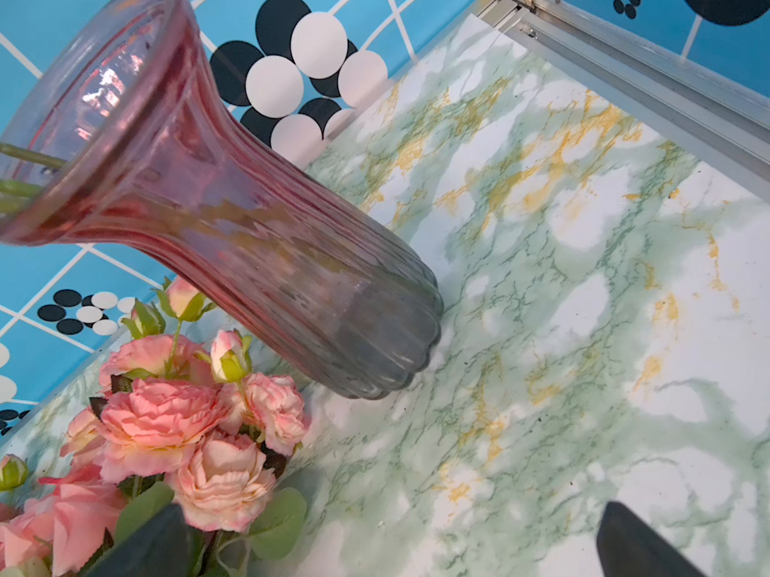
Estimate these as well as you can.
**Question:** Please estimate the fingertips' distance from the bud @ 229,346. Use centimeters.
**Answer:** Approximately 20.1 cm.

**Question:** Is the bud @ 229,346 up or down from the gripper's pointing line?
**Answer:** Move down.

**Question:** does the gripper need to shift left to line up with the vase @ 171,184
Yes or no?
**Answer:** yes

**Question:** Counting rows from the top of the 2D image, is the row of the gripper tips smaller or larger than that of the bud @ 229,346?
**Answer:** The row number is larger for the gripper tips.

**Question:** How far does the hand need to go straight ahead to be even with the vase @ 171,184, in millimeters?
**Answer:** 71 mm or so.

